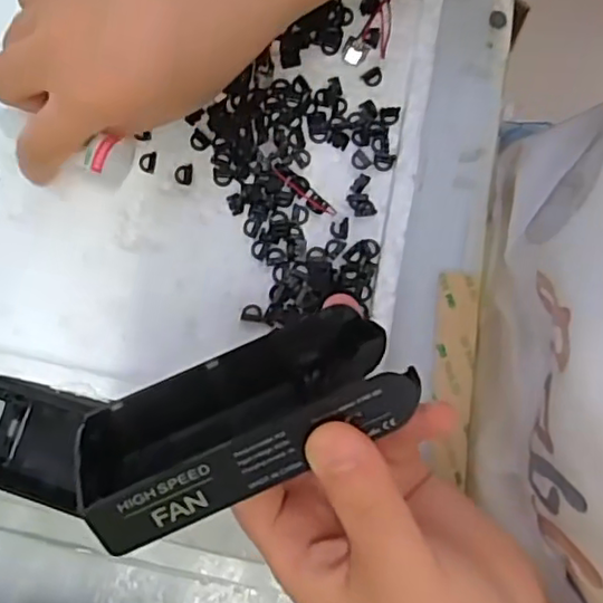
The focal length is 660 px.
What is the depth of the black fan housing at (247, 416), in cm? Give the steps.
Endpoints: (82, 517), (414, 370)
True size ≈ 11.9 cm
Size in the image = √((414 - 82)² + (517 - 370)²) = 363 px
Distance = focal length · true size / size in the image = 660 · 11.9 / 363 = 21.6 cm
